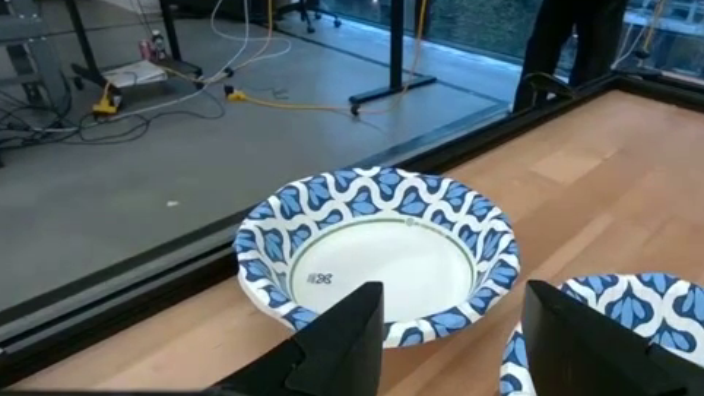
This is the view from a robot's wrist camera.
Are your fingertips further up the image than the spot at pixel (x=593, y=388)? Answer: Yes.
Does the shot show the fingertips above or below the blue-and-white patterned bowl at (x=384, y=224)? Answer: In the shot, the fingertips are below the blue-and-white patterned bowl at (x=384, y=224).
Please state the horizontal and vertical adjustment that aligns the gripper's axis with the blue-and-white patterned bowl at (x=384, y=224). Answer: Shift 3 centimetres left and 7 centimetres down.
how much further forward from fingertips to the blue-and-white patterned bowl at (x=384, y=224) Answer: Estimated 25 centimetres.
